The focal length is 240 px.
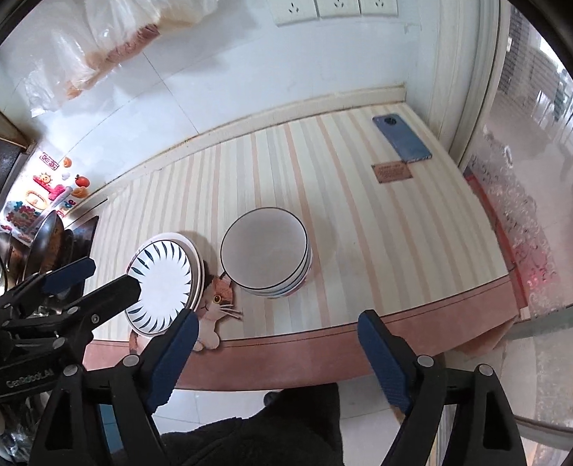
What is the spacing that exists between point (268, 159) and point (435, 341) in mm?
456

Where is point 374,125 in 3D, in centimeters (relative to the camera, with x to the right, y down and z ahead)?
(19.8, -24.5, 46.7)

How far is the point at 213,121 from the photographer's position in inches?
20.05

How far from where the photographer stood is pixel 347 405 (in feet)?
2.694

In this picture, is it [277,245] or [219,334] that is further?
[219,334]

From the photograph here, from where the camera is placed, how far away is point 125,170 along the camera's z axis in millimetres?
569

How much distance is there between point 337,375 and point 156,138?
25.38 inches

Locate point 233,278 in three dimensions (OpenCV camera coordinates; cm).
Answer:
(-6.4, 5.6, 28.0)

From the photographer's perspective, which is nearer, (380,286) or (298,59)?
(380,286)

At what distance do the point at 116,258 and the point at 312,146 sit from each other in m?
0.541

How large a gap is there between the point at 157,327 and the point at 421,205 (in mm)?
505

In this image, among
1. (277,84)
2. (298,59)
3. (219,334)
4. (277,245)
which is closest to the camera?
(277,245)

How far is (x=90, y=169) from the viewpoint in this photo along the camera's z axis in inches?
20.22

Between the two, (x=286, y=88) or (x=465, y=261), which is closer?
(x=465, y=261)

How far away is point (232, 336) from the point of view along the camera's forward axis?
0.338 metres

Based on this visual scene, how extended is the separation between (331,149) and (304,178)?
0.300 feet

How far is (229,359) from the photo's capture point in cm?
32.2

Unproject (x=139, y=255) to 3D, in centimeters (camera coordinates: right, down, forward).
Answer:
(-29.3, 4.2, 40.4)

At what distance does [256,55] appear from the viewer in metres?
0.376

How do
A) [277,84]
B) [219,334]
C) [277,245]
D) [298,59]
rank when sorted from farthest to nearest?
[277,84]
[298,59]
[219,334]
[277,245]

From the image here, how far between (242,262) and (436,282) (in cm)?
28.6

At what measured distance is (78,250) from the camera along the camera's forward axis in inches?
21.62

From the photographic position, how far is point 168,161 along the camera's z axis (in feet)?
1.876
